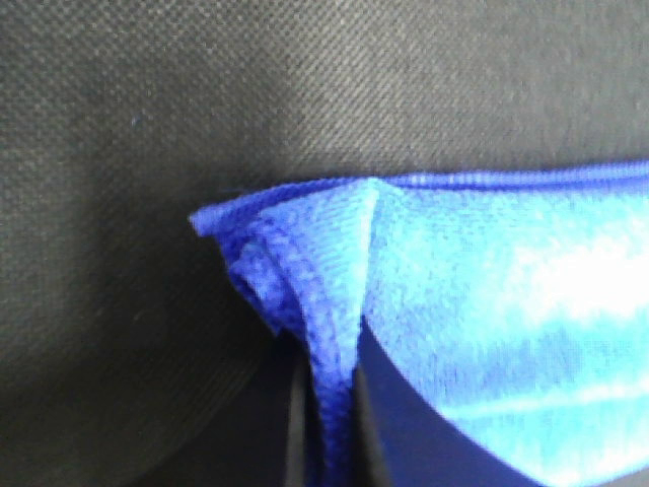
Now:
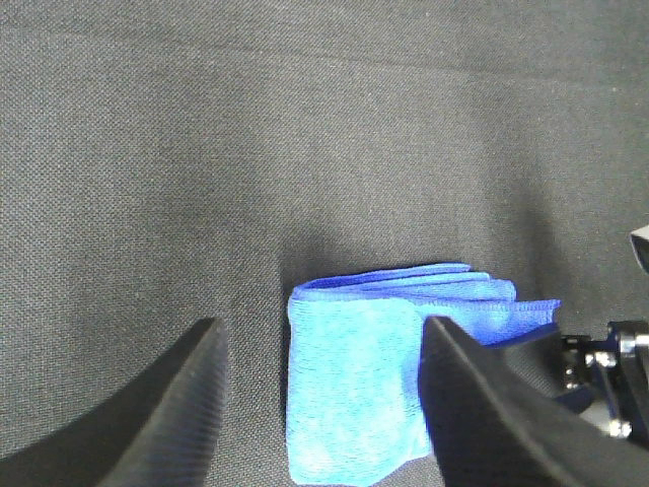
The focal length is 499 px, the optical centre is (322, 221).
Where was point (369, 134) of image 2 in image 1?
out of view
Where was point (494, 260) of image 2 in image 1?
out of view
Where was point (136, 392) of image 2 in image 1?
on the gripper
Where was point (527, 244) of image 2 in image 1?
out of view
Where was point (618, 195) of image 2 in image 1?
out of view
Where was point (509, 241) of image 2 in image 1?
out of view
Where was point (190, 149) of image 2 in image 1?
out of view
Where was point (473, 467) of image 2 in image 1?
on the gripper
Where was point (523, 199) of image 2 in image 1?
out of view
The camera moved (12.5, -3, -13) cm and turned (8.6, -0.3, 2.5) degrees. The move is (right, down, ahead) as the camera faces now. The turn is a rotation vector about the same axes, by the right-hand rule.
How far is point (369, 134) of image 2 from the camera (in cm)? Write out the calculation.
In image 1: out of view, so can't triangulate
Estimated depth ≈ 31.7 cm
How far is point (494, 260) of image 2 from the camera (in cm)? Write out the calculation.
In image 1: out of view, so can't triangulate
Estimated depth ≈ 34.3 cm
